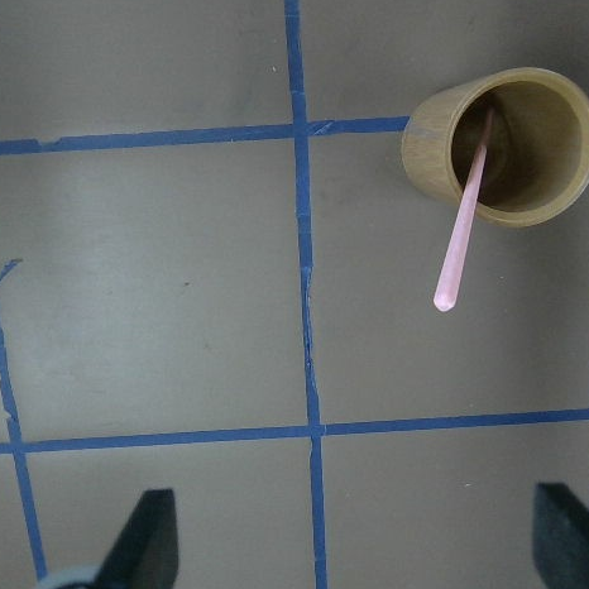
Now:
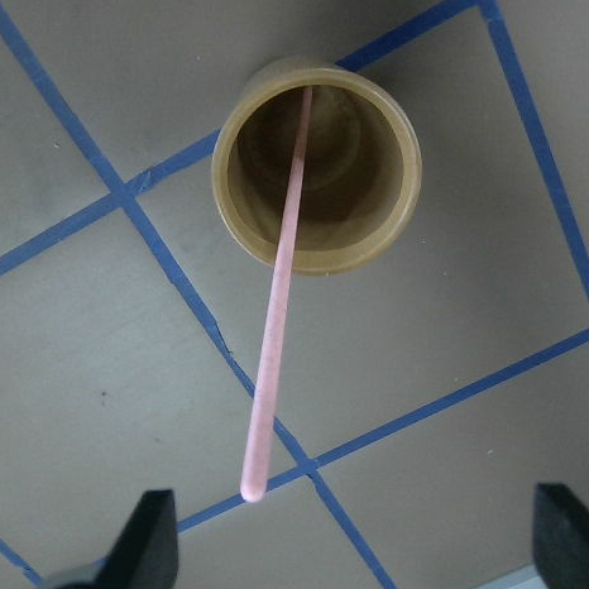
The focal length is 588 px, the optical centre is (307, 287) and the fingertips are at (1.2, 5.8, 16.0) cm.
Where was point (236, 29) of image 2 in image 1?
[449, 53]
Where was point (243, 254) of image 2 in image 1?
[364, 223]
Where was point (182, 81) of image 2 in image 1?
[392, 70]
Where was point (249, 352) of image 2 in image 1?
[323, 305]
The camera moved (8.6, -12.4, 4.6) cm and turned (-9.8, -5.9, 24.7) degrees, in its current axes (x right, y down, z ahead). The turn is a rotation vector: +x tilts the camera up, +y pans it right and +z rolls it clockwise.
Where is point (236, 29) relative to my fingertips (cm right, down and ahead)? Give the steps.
In image 1: (449, 53)
Lens distortion: small
Without the rotation = (449, 53) rotated by (9.8, 5.9, -24.7) degrees = (381, -136)
Shift in y = -136 - 29 = -165 px
Pixels from centre = -136 - 287 = -423 px
Depth = (focal length × move down - pixels from centre × move ahead) / shift = (588 × (-12.4) - (-423) × 4.6) / (-165) = (-7291.2 - (-1945.8)) / (-165) = -5345.4 / (-165) = 32.4 cm
Right of the camera = (x - centre x) × depth / focal length = (236 - 307) × 32.4 / 588 = -3.9 cm
Down from the camera = (y - centre y) × depth / focal length = (29 - 287) × 32.4 / 588 = -14.2 cm
Offset = (right, down, depth) - fingertips = (-3.9, -14.2, 32.4) - (1.2, 5.8, 16.0) = (-5.1, -20.0, 16.4) cm
If I closed now, would that point be between the fingertips? no
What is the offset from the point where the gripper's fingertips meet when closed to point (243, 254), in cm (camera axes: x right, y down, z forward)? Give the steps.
In image 1: (364, 223)
Lens distortion: small
Without the rotation = (364, 223) rotated by (9.8, 5.9, -24.7) degrees = (372, 87)
Shift in y = 87 - 254 = -167 px
Pixels from centre = 87 - 287 = -200 px
Depth = (focal length × move down - pixels from centre × move ahead) / shift = (588 × (-12.4) - (-200) × 4.6) / (-167) = (-7291.2 - (-920)) / (-167) = -6371.2 / (-167) = 38.2 cm
Right of the camera = (x - centre x) × depth / focal length = (243 - 307) × 38.2 / 588 = -4.2 cm
Down from the camera = (y - centre y) × depth / focal length = (254 - 287) × 38.2 / 588 = -2.1 cm
Offset = (right, down, depth) - fingertips = (-4.2, -2.1, 38.2) - (1.2, 5.8, 16.0) = (-5.4, -7.9, 22.2) cm
If I closed now, would that point be between the fingertips? no
